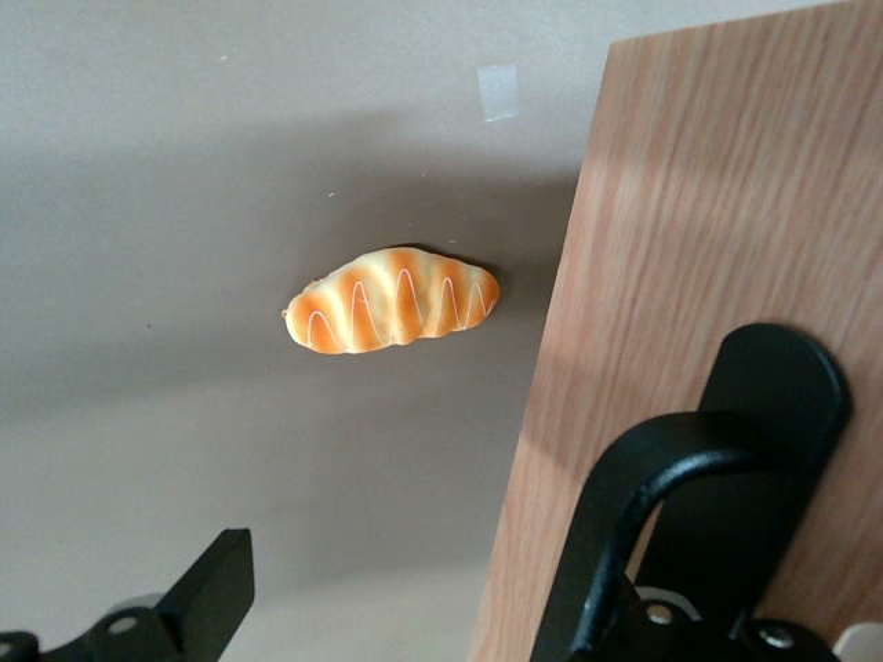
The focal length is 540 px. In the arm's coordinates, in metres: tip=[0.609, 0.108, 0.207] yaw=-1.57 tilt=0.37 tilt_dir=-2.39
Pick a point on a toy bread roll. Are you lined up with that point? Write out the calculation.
Toy bread roll: pixel (389, 299)
Going straight down, the gripper lands at: (347, 309)
Offset right in the picture ≈ 0.025 m
Offset up in the picture ≈ 0.004 m
Picture right, in the arm's axes = (cos(yaw), sin(yaw)) = (cos(-1.57), sin(-1.57)) = (0.001, -1.000)
Picture up, in the arm's axes = (-sin(yaw), cos(yaw)) = (1.000, 0.001)
Move = offset right * picture right + offset up * picture up = 0.025 * (0.001, -1.000) + 0.004 * (1.000, 0.001) = (0.004, -0.025) m
New position = tip + move = (0.609, 0.108) + (0.004, -0.025) = (0.613, 0.083) m
Distance to move = sqrt(0.004^2 + (-0.025)^2) = 0.025 m
Lined up (within 0.02 m)? 0.025 >= 0.02, so no
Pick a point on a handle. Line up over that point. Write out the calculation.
Handle: pixel (664, 484)
Going straight down, the gripper lands at: (347, 309)
Offset right in the picture ≈ 0.044 m
Offset up in the picture ≈ 0.044 m, after correcting for the viewing angle (in raw pixels, the point is below the landing spot)
Picture right, in the arm's axes = (cos(yaw), sin(yaw)) = (cos(-1.57), sin(-1.57)) = (0.001, -1.000)
Picture up, in the arm's axes = (-sin(yaw), cos(yaw)) = (1.000, 0.001)
Move = offset right * picture right + offset up * picture up = 0.044 * (0.001, -1.000) + 0.044 * (1.000, 0.001) = (0.044, -0.044) m
New position = tip + move = (0.609, 0.108) + (0.044, -0.044) = (0.653, 0.064) m
Distance to move = sqrt(0.044^2 + (-0.044)^2) = 0.062 m
Lined up before moving (within 0.02 m)? 0.062 >= 0.02, so no
